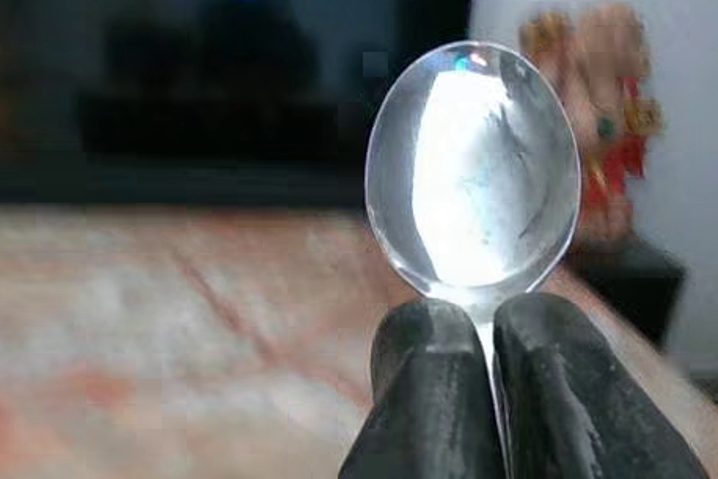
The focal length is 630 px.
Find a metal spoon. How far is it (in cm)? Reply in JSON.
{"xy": [472, 167], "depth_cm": 11.8}
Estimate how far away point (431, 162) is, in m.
0.119
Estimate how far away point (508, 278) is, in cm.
11.5
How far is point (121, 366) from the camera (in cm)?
42.4
